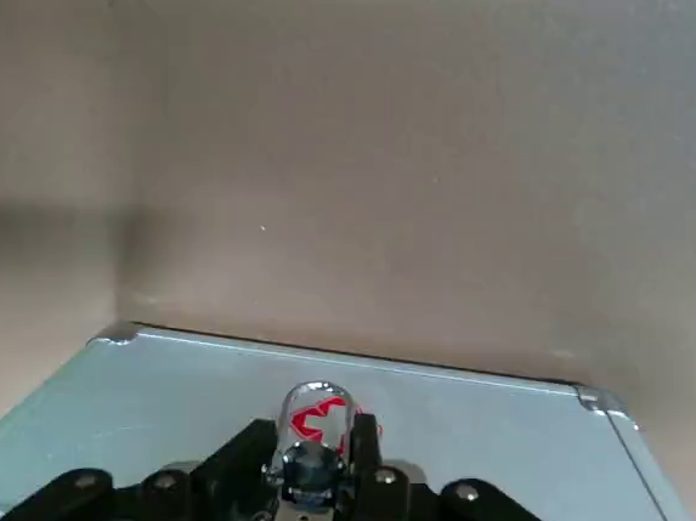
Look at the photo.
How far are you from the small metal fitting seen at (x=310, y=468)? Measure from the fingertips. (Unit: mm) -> 24 mm in a straight line.
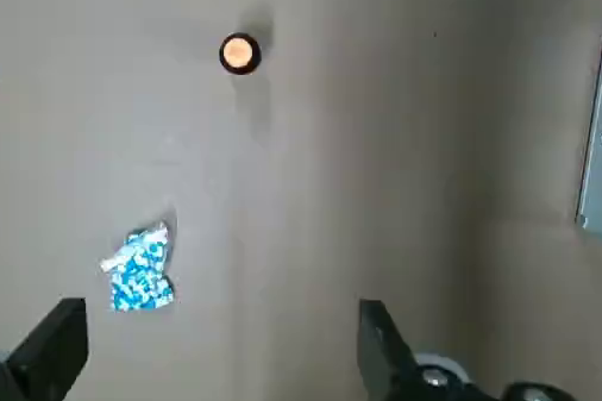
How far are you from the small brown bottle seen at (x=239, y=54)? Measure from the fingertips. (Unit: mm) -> 344 mm in a straight line.
